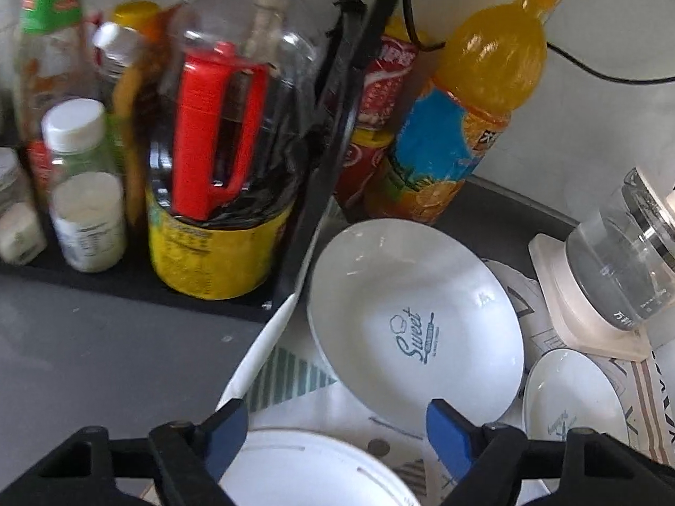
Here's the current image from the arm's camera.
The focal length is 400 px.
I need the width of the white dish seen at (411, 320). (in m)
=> 0.198 meters.
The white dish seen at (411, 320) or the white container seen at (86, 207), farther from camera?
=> The white dish.
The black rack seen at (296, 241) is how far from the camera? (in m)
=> 0.220 meters.
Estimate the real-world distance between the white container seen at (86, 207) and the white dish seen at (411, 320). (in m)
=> 0.275 meters.
